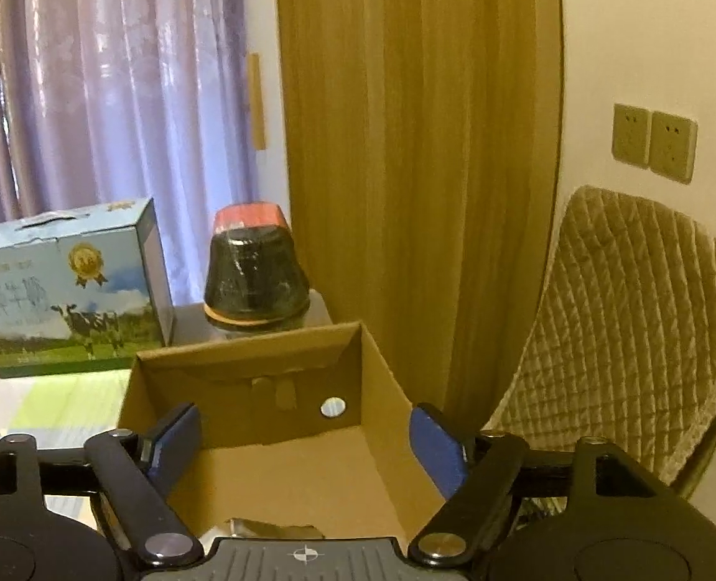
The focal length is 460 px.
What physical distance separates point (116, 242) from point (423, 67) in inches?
20.34

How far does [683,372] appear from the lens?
0.492 metres

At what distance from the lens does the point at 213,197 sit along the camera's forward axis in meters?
1.432

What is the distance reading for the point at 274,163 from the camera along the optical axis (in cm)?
84.7

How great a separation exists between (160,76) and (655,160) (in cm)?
133.3

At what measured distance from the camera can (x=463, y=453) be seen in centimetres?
9.6

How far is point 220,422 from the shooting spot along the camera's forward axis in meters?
0.435

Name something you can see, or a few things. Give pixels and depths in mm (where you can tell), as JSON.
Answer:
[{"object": "open cardboard box", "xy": [387, 384], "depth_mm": 372}, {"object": "shiny silver packet", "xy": [268, 529]}]

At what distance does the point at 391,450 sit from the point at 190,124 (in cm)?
126.3

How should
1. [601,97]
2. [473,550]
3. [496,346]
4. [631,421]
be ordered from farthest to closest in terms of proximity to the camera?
[496,346] → [601,97] → [631,421] → [473,550]

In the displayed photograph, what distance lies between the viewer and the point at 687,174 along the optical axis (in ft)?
1.708

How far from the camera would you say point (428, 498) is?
30.5 centimetres

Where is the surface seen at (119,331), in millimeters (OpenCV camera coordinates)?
(-305, 53, 542)

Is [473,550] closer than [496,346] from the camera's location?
Yes

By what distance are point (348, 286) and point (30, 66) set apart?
126.8cm

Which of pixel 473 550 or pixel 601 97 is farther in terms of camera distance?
pixel 601 97

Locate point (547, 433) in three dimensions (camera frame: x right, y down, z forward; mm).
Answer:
(350, 255, 772)

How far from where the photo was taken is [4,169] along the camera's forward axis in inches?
45.81
